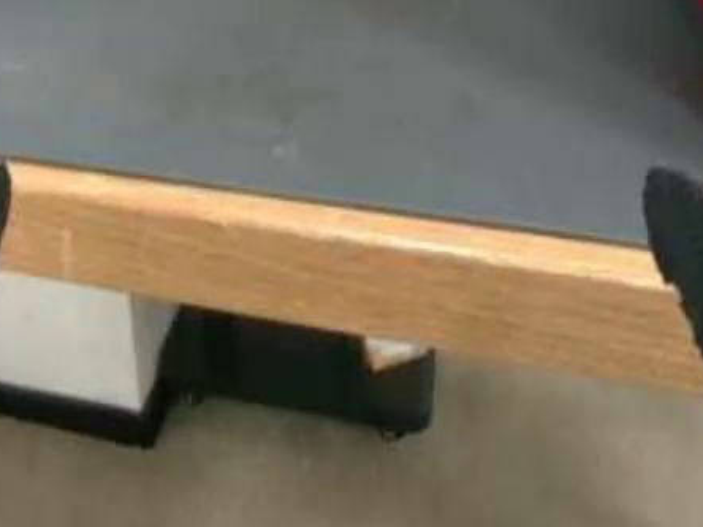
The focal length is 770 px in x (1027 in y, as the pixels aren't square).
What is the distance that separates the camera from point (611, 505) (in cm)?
117.8

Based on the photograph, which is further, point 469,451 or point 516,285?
point 469,451

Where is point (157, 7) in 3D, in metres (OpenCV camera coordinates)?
(-0.085, -0.084, 0.326)

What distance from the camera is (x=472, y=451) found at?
123.5cm

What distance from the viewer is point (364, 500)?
45.79 inches

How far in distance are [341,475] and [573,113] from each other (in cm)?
96.0

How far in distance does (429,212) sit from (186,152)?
0.08m

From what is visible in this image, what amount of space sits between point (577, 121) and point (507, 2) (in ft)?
0.27

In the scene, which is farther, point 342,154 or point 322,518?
point 322,518

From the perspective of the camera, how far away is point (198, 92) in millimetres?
277

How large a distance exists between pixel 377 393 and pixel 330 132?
0.99 metres

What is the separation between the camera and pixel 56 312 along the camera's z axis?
3.831ft

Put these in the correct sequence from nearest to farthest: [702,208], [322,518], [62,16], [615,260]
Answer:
[702,208], [615,260], [62,16], [322,518]

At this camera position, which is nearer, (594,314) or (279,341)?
(594,314)

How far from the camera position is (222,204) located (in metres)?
0.24

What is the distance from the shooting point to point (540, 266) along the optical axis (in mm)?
232

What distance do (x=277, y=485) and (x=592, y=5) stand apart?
36.52 inches

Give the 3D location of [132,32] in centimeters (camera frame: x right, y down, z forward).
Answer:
(-9.1, -7.2, 30.9)

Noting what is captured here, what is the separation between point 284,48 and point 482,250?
11.2 cm

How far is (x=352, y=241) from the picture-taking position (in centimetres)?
23.8

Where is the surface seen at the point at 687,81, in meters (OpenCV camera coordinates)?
(0.125, -0.052, 0.299)

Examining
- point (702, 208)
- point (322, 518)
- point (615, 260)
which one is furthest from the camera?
point (322, 518)

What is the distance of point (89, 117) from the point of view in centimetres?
26.6
